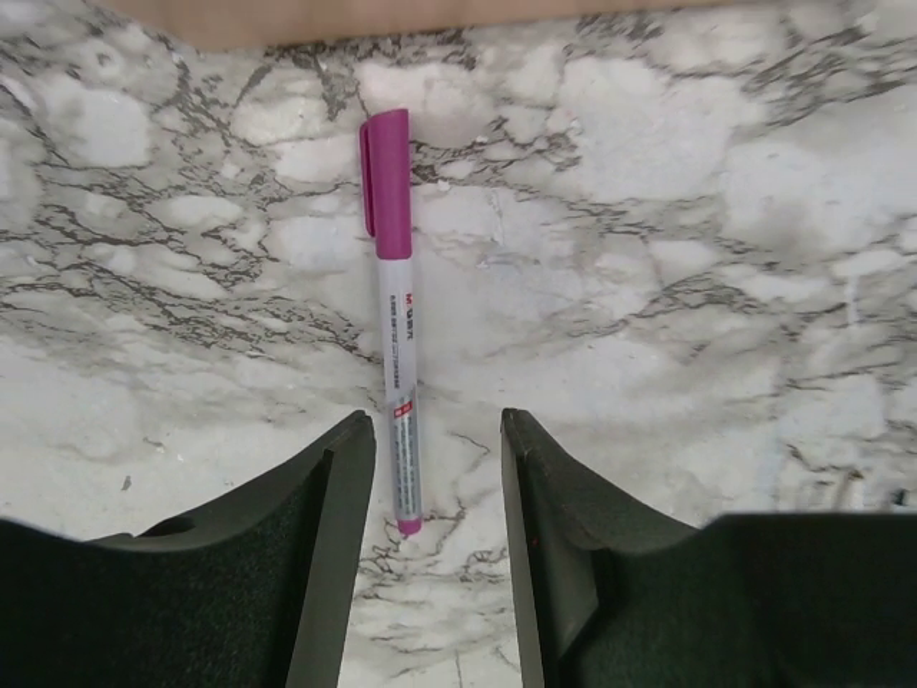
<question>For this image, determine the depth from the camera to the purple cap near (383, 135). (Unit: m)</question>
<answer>0.156 metres.</answer>
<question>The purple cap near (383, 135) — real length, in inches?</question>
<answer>1.6 inches.</answer>
